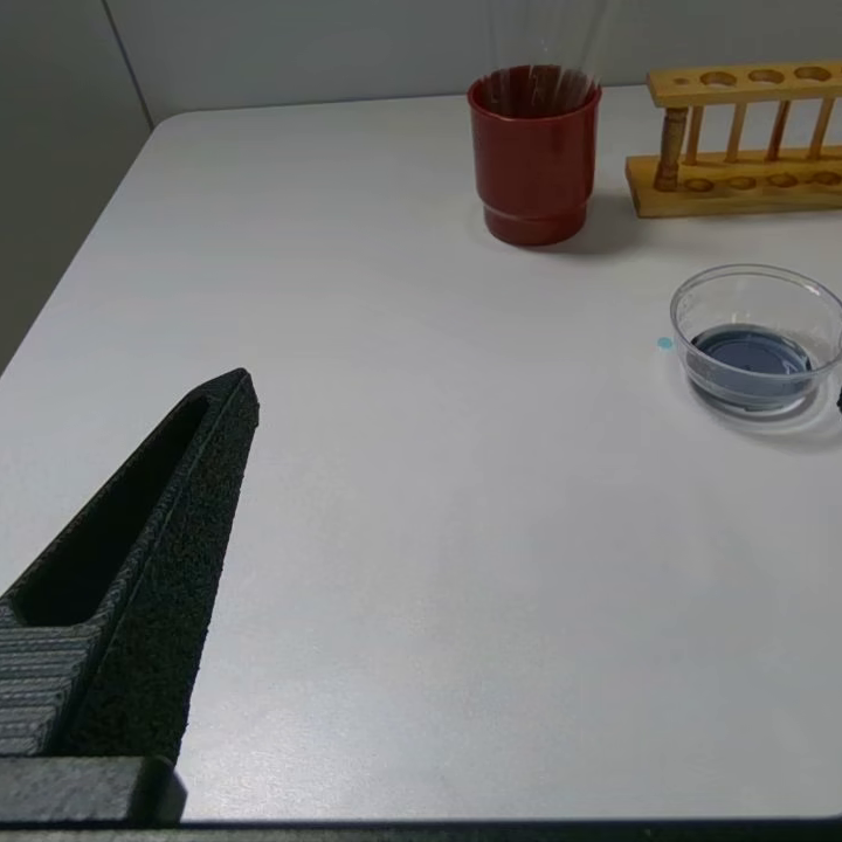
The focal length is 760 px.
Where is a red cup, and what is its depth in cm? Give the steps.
Position in the image: (533, 150)
Edge pixels: (534, 68), (534, 244)
Span in the image = 244 - 68 = 176 px
True span ~ 11.2 cm
Depth = focal length * true span / span in the image = 760 * 11.2 / 176 = 48.4 cm
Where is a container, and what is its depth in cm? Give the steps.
Position in the image: (767, 331)
Edge pixels: (697, 275), (814, 392)
Span in the image = sqrt((814 - 697)**2 + (392 - 275)**2) = 165 px
True span ~ 8.9 cm
Depth = focal length * true span / span in the image = 760 * 8.9 / 165 = 41.0 cm
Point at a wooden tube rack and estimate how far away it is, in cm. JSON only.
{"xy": [690, 183], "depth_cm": 52.6}
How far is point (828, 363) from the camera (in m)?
0.389
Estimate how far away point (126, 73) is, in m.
0.670
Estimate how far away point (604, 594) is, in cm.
31.9
